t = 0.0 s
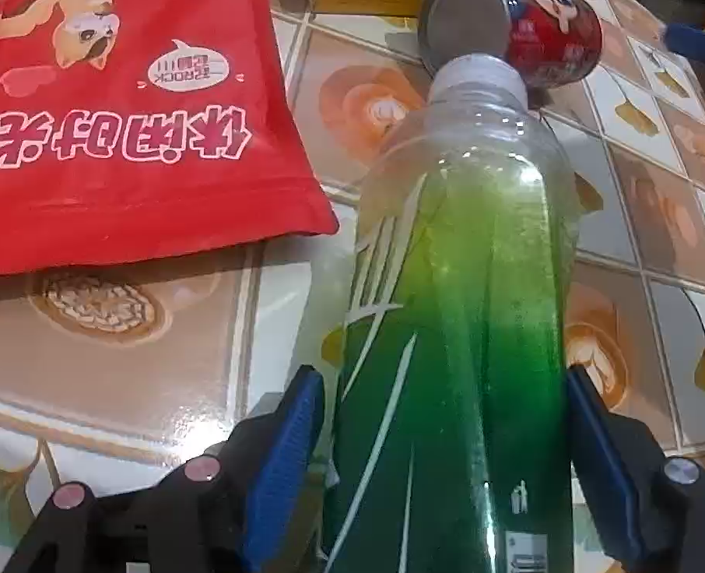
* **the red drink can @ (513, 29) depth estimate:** 177 mm
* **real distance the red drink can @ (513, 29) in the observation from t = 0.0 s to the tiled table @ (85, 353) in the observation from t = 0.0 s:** 201 mm
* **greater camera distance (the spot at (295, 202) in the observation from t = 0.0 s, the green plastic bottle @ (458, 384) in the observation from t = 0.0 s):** the spot at (295, 202) in the observation from t = 0.0 s
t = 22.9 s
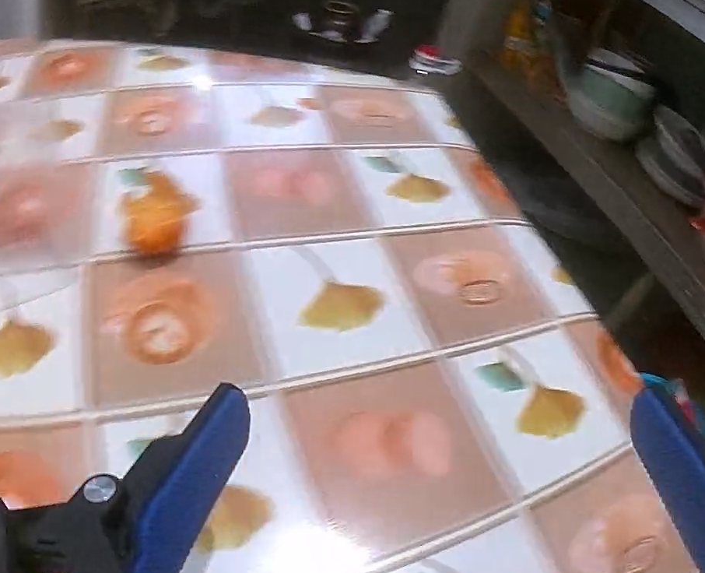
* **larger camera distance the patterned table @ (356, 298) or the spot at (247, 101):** the spot at (247, 101)
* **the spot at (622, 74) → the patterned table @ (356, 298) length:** 743 mm
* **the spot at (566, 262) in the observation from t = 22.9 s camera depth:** 1072 mm
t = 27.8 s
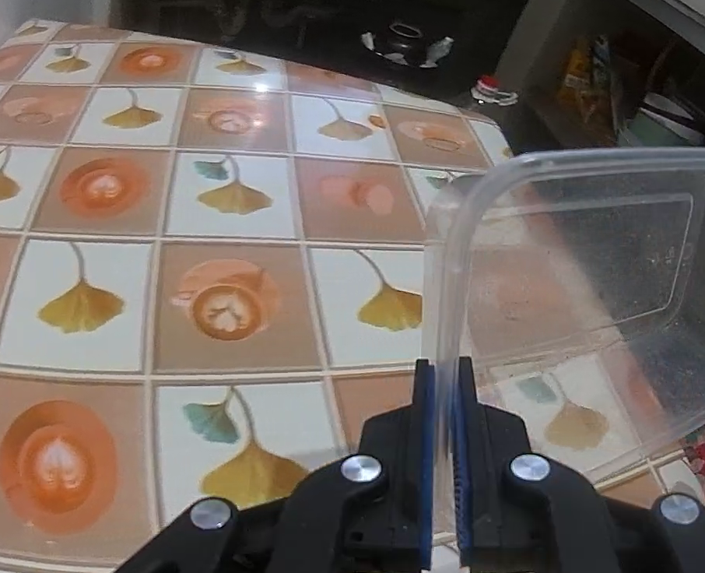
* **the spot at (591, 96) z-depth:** 861 mm
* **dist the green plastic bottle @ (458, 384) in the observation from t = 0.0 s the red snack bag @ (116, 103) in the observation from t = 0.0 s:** 144 mm
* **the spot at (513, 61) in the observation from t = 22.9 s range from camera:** 880 mm
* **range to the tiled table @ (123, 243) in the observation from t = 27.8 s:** 279 mm
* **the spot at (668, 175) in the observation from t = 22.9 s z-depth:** 694 mm
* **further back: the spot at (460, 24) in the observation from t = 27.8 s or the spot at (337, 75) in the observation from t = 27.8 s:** the spot at (460, 24) in the observation from t = 27.8 s
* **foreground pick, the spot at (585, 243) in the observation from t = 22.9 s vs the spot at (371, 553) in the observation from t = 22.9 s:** the spot at (371, 553) in the observation from t = 22.9 s
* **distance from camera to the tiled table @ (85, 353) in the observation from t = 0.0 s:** 120 mm
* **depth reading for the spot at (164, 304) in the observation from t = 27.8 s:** 260 mm
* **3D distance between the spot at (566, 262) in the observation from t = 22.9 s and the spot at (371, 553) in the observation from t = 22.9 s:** 1032 mm
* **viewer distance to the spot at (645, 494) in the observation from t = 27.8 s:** 238 mm
